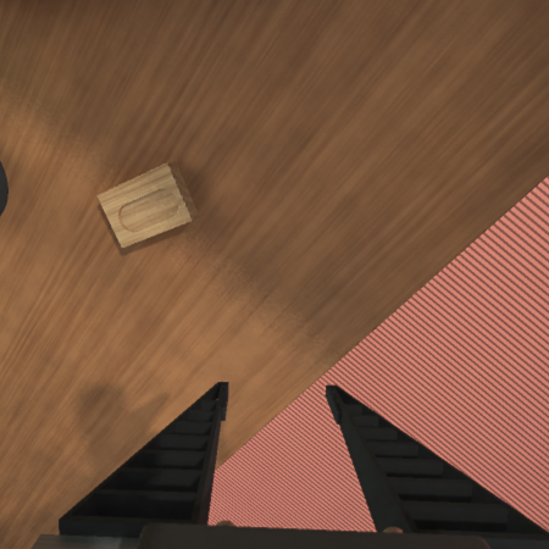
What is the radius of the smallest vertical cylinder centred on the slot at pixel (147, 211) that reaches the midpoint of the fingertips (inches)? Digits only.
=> 5.4
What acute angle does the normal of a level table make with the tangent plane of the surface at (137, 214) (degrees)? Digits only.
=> 90
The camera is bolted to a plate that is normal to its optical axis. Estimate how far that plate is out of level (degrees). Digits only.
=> 21
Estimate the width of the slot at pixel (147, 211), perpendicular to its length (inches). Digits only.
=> 1.0
